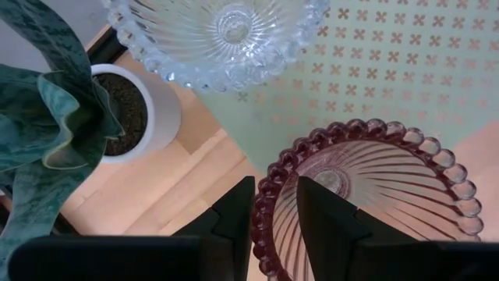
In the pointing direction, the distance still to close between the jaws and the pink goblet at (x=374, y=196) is 0.9 centimeters.
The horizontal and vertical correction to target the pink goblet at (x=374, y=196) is 4.9 centimeters right and 1.0 centimeters down.
